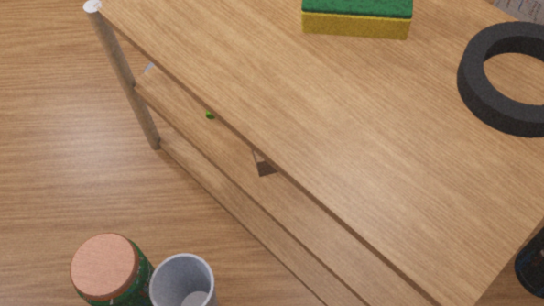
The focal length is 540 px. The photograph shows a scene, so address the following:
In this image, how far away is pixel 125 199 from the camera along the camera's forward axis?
0.773 m

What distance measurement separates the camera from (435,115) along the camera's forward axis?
1.563 feet

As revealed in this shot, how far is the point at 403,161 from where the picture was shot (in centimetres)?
45.6

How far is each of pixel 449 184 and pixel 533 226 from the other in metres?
0.069

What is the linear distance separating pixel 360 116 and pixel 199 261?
0.259 m

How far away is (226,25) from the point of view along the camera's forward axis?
0.543 metres

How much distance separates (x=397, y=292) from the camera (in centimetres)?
53.8

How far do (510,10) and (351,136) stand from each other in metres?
0.517

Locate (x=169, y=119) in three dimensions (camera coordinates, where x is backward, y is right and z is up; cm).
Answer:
(-65.5, -12.3, 4.0)

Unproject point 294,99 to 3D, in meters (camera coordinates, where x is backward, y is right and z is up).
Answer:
(-0.494, 0.020, 0.049)

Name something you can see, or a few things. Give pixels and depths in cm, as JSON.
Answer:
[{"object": "cup", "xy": [185, 290], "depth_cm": 68.4}]

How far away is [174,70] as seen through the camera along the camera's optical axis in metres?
0.518

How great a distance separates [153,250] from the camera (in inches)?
28.85

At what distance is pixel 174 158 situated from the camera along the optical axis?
786 millimetres

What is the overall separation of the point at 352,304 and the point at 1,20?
2.523 feet
